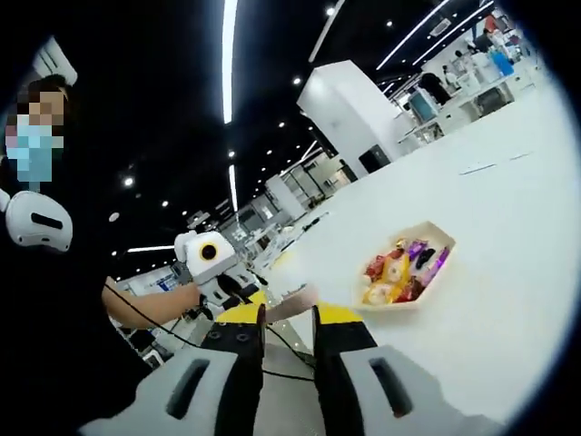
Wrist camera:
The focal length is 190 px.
camera-to-spot at pixel x=437, y=242 distance: 0.26 metres
the spot at pixel x=418, y=235 to the spot at pixel x=347, y=232 dist: 0.38 metres
which farther the spot at pixel x=347, y=232 or the spot at pixel x=350, y=176: the spot at pixel x=350, y=176
d(the spot at pixel x=290, y=68, the spot at pixel x=201, y=252): 3.51 metres
